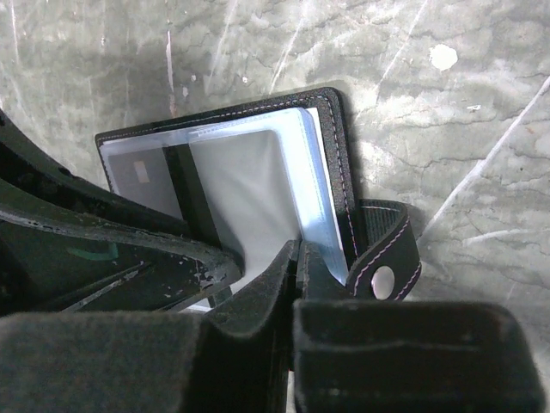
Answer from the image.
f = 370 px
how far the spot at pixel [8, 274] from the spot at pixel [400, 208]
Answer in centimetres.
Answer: 13.9
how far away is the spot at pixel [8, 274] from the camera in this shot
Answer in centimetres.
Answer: 14.1
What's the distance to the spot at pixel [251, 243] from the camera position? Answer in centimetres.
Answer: 16.4
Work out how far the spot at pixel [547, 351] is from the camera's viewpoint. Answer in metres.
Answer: 0.112
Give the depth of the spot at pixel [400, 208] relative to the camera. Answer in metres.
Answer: 0.123
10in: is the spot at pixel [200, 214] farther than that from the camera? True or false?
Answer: False.
